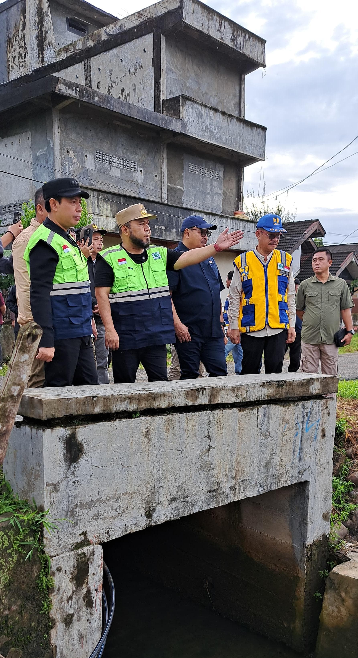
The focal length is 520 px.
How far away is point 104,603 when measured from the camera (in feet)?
9.37

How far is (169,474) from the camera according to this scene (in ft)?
9.55

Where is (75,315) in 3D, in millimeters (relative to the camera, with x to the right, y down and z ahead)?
(-668, -90, 3391)

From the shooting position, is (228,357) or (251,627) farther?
(228,357)

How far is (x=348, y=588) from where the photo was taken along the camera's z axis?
3639mm

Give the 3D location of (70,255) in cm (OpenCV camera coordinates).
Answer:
(-70, -47, 337)

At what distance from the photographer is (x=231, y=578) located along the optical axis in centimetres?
423

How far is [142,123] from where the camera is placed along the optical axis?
16625 mm

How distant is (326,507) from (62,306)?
8.17 ft

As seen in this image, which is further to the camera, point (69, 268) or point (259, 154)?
point (259, 154)

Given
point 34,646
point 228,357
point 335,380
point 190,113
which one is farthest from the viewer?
point 190,113

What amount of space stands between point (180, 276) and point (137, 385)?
1.68 m

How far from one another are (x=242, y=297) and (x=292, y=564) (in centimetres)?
226

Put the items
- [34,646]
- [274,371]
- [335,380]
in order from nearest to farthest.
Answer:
[34,646]
[335,380]
[274,371]

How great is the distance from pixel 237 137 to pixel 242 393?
18.3 meters

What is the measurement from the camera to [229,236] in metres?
3.78

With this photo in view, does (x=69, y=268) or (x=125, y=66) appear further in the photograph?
(x=125, y=66)

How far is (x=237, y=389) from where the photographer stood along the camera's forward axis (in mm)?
3254

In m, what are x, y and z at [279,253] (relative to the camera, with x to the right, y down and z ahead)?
(0.91, -0.69, 4.79)

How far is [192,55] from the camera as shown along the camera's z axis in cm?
1892

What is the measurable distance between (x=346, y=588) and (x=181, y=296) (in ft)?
8.44

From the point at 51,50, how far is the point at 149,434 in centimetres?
2064

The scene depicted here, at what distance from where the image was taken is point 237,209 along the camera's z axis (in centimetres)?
2153
